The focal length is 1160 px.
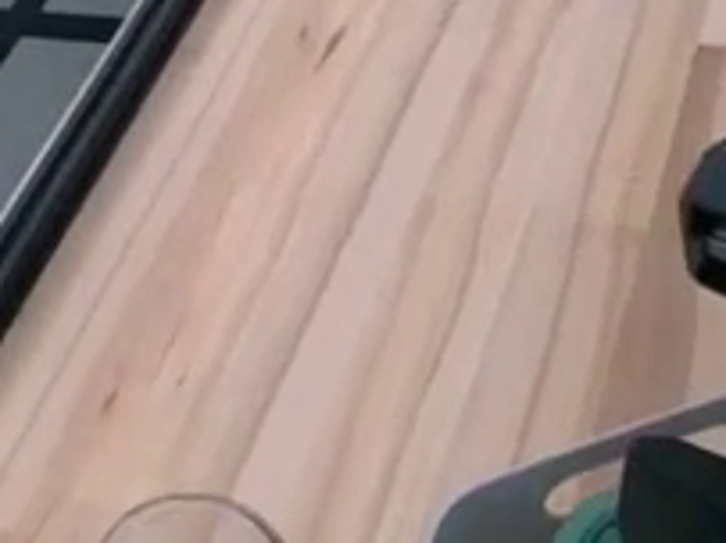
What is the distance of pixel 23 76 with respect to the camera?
78.48 inches

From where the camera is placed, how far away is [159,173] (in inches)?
21.25

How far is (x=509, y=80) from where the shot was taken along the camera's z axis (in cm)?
53.7

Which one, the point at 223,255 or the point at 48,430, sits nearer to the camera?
the point at 48,430

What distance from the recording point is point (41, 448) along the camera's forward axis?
1.484 feet

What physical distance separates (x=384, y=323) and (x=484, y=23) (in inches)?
7.00

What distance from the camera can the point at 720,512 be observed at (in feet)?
0.310

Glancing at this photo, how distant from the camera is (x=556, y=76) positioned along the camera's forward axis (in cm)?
53.4

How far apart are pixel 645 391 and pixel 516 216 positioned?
0.315ft

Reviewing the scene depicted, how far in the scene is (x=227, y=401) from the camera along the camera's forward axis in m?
0.452

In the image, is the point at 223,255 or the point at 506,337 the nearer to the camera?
the point at 506,337

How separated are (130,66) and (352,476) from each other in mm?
260

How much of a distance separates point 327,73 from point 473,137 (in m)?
0.086

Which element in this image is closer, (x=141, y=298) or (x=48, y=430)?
(x=48, y=430)

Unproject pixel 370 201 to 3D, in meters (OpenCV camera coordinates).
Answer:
(0.001, -0.030, 0.506)

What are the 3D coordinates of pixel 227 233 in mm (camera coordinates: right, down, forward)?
(-61, -16, 508)

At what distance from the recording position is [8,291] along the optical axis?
1.636 ft

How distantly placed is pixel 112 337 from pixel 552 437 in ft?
0.607

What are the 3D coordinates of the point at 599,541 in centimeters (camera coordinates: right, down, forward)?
(5.3, 6.2, 27.6)

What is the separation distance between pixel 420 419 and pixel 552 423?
47 mm

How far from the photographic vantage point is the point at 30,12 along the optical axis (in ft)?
6.946
